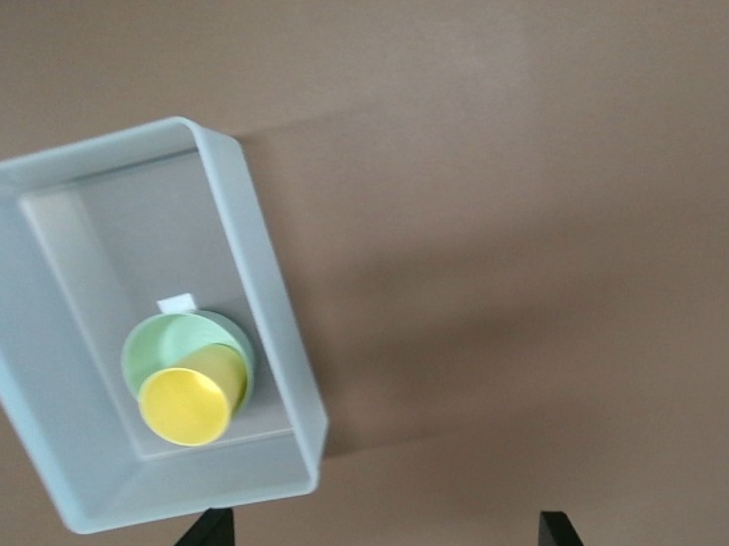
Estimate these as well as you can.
- the yellow cup at (188, 399) left-right relation to gripper: left
- the yellow cup at (188, 399) observed depth: 0.45 m
